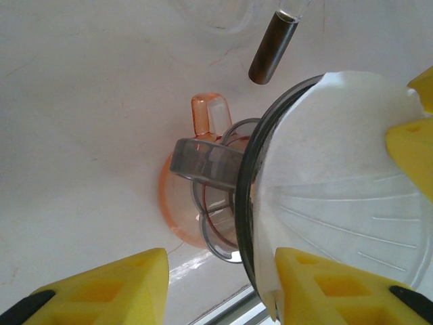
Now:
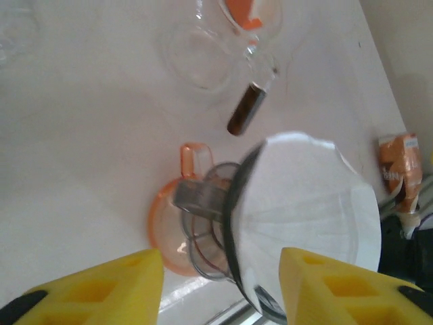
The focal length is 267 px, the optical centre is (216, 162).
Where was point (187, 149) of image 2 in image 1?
[200, 102]
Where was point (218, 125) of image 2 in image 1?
[239, 73]
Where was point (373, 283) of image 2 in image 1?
on the gripper
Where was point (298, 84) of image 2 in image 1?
[337, 17]
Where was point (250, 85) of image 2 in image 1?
[276, 14]
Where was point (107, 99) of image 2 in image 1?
[102, 47]
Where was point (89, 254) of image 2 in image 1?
[96, 226]
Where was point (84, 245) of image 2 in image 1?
[90, 217]
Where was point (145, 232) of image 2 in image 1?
[158, 201]
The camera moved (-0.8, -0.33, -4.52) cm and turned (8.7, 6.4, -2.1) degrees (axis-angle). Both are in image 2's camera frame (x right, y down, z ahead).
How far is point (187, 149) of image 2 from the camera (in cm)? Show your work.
In image 1: (200, 102)
Lens distortion: small
Corrected for the turn = (200, 102) rotated by (-8.7, -6.4, 2.1) degrees = (172, 142)
Disparity in x = 172 - 187 = -15 px
Pixels from centre = 172 - 216 = -44 px
Depth = (focal length * move right - pixels from centre * move ahead) / disparity = (267 * (-0.8) - (-44) * (-4.52)) / (-15) = (-213.6 - 198.88) / (-15) = -412.48 / (-15) = 27.5 cm
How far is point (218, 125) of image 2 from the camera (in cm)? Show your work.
In image 1: (239, 73)
Lens distortion: small
Corrected for the turn = (239, 73) rotated by (-8.7, -6.4, 2.1) degrees = (211, 117)
Disparity in y = 117 - 125 = -8 px, too small to triangulate
Depth by eye ~ 33.3 cm
